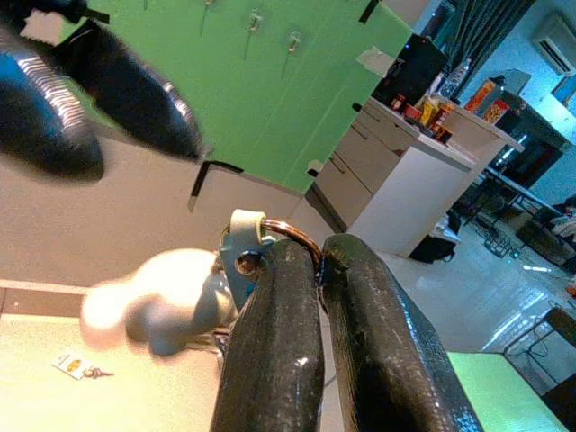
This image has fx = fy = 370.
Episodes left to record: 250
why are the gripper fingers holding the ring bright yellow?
They aren't yellow, the fingers holding the ring are black.

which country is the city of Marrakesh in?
Morocco

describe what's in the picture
A black gripper holds a copper-colored ring with a small tag on it, in a room with a hook-fitted panel, a cabinet with bottles on top, and a blurry second gripper at the upper left.

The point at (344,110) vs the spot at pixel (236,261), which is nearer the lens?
In this photo, of the point at (344,110) and the spot at pixel (236,261), the one closer to the camera is the spot at pixel (236,261).

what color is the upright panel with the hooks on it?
Green

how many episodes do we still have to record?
There are 250 episodes left to record.

